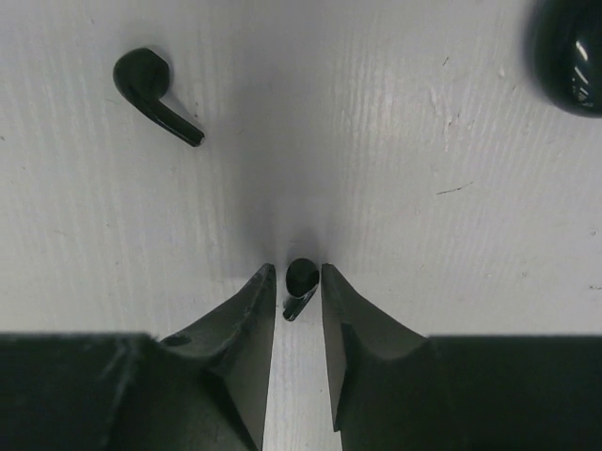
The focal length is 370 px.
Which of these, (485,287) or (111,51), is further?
(485,287)

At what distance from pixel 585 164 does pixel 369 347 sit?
0.127 metres

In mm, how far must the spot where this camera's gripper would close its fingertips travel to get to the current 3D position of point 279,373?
62

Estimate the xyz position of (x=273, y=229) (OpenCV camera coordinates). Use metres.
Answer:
(-0.011, 0.001, 0.143)

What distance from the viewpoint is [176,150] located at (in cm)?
12.7

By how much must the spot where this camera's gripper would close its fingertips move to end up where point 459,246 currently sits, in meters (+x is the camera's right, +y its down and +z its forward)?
(0.067, -0.010, 0.002)

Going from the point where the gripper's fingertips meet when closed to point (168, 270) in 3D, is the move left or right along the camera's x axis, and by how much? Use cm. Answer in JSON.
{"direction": "left", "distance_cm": 5.3}

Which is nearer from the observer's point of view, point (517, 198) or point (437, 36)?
point (437, 36)

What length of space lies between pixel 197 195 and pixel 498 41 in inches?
4.50

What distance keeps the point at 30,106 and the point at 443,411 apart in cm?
14.3

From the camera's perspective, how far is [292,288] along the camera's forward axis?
146 mm

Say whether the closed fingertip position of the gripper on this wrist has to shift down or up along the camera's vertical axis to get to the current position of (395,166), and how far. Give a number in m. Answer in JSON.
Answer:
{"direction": "up", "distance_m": 0.040}

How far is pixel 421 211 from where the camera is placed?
0.470 feet

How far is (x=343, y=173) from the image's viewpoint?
134 mm

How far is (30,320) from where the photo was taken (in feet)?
0.512

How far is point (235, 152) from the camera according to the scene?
0.128 meters

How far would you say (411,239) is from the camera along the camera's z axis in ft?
0.487

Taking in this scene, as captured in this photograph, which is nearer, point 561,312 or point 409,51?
point 409,51

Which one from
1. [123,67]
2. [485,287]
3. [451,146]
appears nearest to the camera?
[123,67]

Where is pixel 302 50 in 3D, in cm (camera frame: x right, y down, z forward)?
(0.0, -5.6, 11.5)

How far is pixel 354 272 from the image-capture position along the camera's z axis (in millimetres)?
154

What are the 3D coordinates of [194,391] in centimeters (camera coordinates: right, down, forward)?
(-1.4, 2.1, 4.7)

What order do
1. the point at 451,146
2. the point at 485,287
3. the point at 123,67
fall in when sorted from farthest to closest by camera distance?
the point at 485,287 > the point at 451,146 > the point at 123,67

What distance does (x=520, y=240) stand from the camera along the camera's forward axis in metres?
0.152

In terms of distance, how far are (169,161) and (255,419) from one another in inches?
3.48

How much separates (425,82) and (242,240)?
8.7cm

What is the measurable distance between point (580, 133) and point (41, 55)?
184mm
